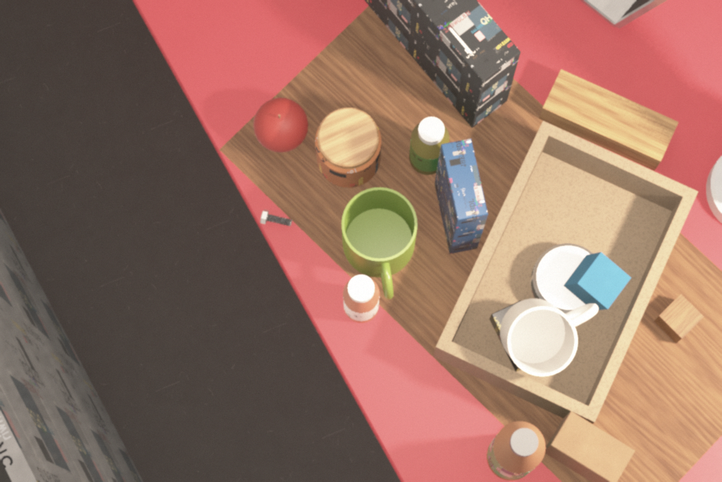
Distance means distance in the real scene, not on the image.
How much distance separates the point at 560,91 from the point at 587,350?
0.314 meters

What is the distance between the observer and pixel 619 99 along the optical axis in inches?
78.74

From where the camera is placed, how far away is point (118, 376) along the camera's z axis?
2635 mm

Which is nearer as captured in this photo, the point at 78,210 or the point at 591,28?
the point at 591,28

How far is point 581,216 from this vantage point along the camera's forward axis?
2.011 metres

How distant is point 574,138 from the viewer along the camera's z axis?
6.422ft

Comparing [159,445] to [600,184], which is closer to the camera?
[600,184]

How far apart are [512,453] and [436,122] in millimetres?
393

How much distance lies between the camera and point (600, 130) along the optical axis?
199.1cm

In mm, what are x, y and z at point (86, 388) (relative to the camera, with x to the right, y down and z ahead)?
(-413, 222, 2484)

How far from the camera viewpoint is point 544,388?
1.893m

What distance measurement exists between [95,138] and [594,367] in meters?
1.084

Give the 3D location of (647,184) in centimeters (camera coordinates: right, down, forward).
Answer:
(33.9, -6.7, 195.8)

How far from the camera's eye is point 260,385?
263.2cm

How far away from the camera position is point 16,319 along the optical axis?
2.063 metres

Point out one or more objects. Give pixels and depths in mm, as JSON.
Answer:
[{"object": "block", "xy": [597, 281], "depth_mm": 1906}, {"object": "bottle", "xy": [361, 299], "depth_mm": 1876}]

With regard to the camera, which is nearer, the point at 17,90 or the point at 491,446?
the point at 491,446

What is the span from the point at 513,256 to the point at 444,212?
0.346ft
